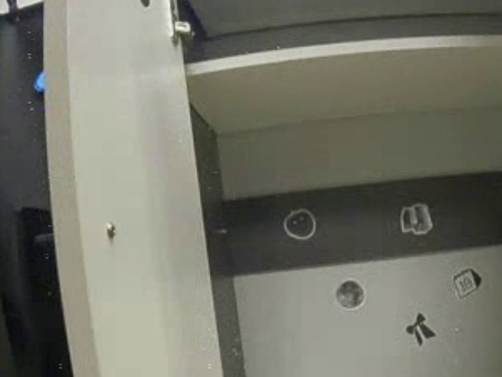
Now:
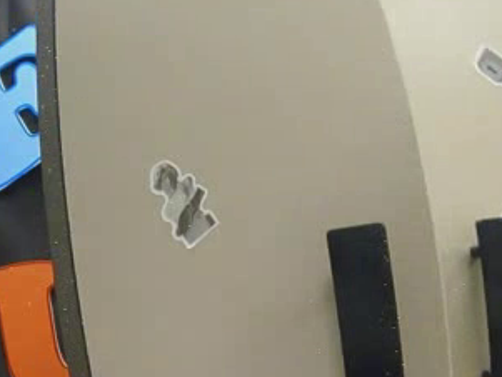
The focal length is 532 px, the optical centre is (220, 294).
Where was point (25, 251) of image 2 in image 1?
hidden
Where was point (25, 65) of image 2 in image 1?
hidden
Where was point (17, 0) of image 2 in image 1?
out of view
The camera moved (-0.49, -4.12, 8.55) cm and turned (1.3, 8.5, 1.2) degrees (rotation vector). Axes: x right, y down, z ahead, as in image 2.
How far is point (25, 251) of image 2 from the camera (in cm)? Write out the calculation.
In image 1: hidden, so can't triangulate
Estimated depth ~ 99.2 cm
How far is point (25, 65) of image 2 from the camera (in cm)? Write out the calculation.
In image 1: hidden, so can't triangulate
Estimated depth ~ 94.6 cm
